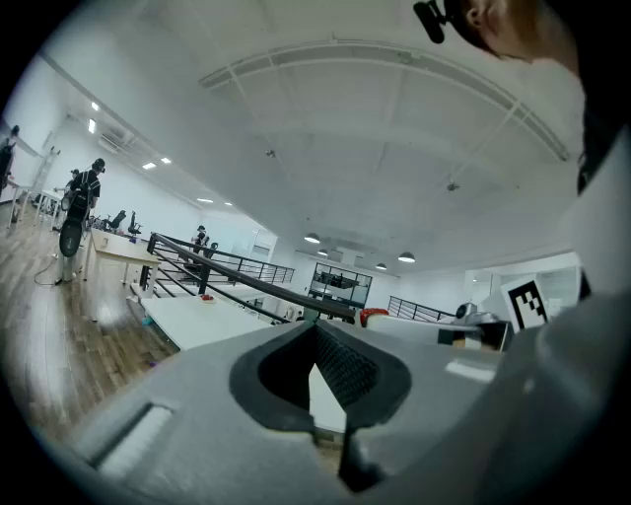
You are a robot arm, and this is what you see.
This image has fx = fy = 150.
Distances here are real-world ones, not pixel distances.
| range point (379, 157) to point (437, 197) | 170 centimeters |
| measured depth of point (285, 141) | 272 centimeters |
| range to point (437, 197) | 277 centimeters |
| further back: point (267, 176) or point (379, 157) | point (267, 176) |
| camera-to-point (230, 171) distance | 270 centimeters |
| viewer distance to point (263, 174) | 363 centimeters |
